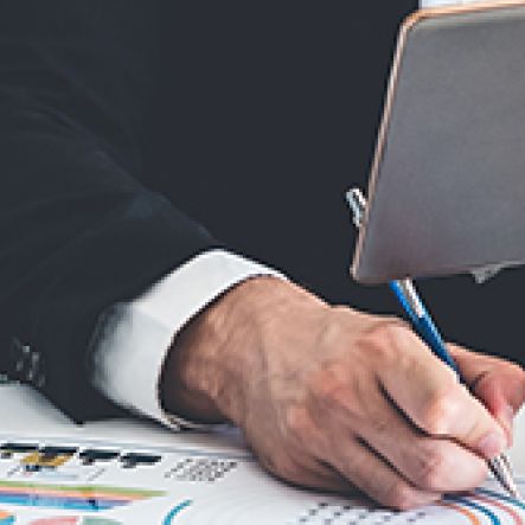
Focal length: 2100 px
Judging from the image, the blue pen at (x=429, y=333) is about 13 cm long.
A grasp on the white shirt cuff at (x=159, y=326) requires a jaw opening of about 8 cm.
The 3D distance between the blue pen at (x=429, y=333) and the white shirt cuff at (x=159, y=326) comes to 12 cm.
